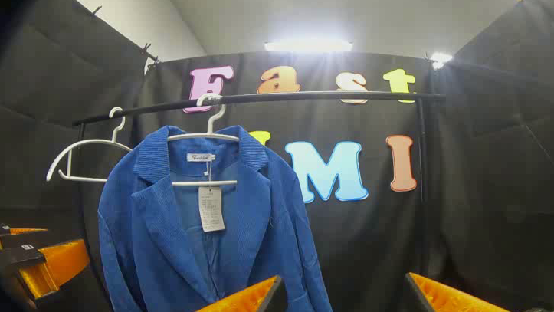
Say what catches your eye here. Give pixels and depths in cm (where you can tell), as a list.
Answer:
- empty white hanger (86,158)
- black rail (264,96): 42.1 cm

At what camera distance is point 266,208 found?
419 mm

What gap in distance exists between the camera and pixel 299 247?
1.608 feet

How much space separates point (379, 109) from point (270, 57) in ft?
2.161

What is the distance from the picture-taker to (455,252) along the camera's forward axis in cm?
70.9

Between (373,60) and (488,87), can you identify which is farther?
(373,60)

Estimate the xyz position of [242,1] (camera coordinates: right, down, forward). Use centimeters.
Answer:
(-39.9, -145.5, 169.5)

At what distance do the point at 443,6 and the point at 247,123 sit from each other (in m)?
1.913

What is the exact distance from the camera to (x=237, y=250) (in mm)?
410

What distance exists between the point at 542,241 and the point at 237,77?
4.792ft

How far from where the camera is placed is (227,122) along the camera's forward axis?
1.089 meters

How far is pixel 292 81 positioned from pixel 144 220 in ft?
3.366

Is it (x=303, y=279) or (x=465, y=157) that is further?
(x=465, y=157)

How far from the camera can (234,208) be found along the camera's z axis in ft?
1.399

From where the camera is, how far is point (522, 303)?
0.322 meters

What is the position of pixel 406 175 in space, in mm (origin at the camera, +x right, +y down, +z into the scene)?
(533, 89, 912)

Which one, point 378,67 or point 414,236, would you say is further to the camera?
point 378,67

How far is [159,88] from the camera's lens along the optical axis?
1.147 metres
